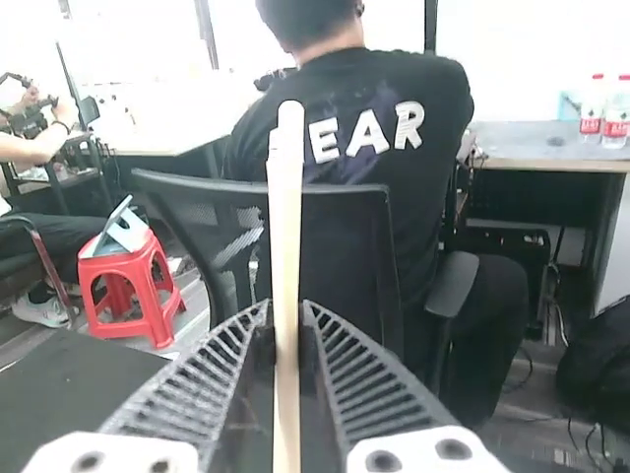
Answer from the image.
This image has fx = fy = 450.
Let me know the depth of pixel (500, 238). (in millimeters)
1512 mm.
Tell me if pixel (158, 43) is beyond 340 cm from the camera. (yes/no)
No.
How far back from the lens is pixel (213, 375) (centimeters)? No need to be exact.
10 cm.
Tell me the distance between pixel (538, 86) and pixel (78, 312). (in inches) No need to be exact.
70 in.
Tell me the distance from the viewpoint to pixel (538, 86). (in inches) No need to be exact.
57 in.
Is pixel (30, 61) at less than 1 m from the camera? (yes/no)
No.
